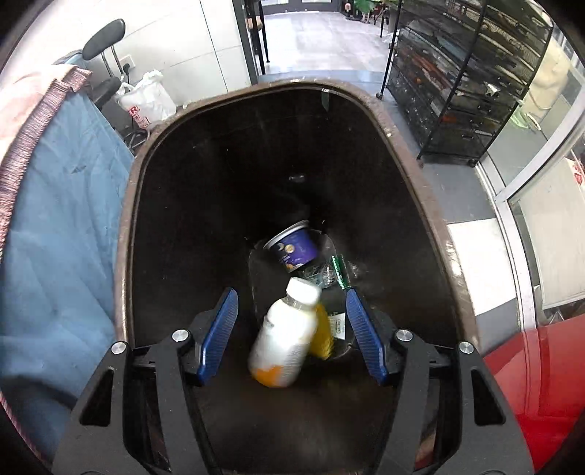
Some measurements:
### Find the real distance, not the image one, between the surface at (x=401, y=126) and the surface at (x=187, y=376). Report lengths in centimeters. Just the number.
107.4

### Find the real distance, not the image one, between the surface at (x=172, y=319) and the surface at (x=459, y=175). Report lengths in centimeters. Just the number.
103.1

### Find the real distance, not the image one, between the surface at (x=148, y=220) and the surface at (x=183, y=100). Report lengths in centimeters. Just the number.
124.9

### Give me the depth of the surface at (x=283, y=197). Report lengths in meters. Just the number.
0.326

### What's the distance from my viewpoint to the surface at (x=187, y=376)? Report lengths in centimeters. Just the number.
6.0

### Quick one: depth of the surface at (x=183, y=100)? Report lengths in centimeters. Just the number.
99.9

